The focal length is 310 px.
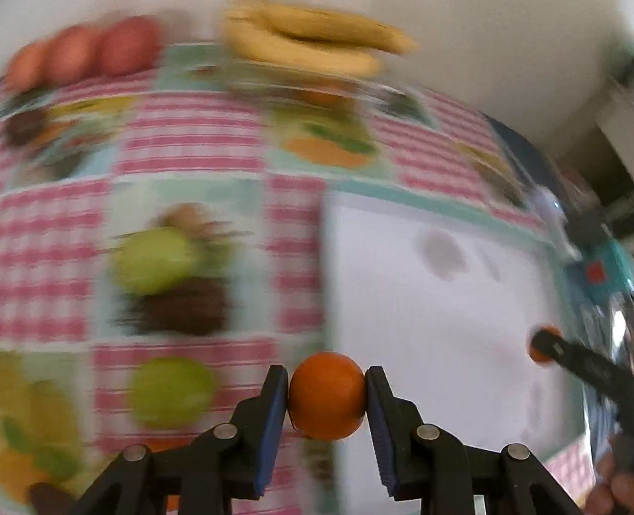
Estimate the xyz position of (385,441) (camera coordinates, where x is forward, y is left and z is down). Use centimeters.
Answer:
(7.5, -2.0, 5.2)

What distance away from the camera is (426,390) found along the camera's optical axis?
7.65 inches

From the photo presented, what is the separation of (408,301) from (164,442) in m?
0.193

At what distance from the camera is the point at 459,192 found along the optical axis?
0.978 ft

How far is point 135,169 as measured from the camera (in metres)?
0.201

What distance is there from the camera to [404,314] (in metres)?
0.216

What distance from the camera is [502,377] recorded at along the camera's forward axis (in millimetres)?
220

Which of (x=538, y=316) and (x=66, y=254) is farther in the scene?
(x=538, y=316)

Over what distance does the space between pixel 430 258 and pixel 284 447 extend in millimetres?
185

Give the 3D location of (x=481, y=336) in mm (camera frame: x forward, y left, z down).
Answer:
(231, -142, 65)

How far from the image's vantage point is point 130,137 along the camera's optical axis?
21.3 centimetres

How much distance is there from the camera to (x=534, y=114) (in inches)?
18.30

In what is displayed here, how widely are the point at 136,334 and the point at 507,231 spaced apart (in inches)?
13.21

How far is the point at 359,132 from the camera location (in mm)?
295

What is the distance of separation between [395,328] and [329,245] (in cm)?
7.7

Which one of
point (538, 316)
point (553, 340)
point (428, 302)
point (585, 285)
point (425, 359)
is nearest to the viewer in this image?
point (553, 340)

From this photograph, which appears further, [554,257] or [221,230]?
[554,257]

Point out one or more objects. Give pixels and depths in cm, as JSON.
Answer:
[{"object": "small round orange fruit", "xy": [327, 402], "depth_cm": 10.0}]
